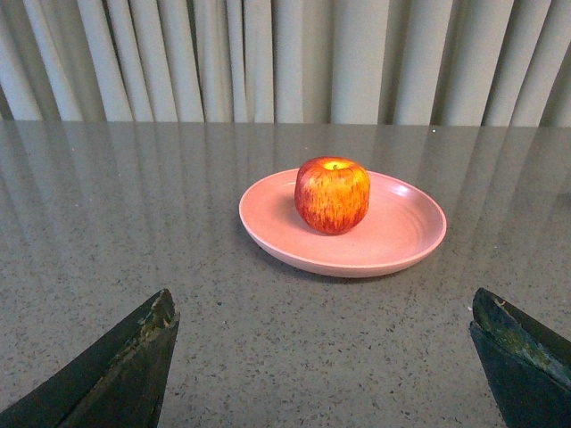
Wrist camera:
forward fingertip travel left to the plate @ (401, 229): 218 millimeters
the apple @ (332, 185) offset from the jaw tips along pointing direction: 202 millimeters
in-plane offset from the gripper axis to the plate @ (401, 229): right: 105 millimeters and down: 113 millimeters
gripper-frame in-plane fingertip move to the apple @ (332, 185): right: 32 millimeters and down: 58 millimeters
